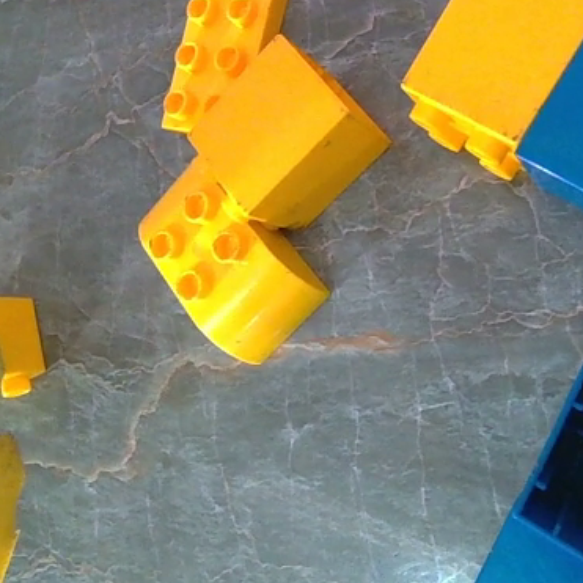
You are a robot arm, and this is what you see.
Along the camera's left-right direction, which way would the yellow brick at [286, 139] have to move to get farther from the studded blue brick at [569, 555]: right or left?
Left.

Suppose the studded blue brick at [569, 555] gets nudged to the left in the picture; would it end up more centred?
Yes.

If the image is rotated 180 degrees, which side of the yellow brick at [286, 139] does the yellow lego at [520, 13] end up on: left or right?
Left.

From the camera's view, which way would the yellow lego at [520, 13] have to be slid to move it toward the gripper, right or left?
Left.

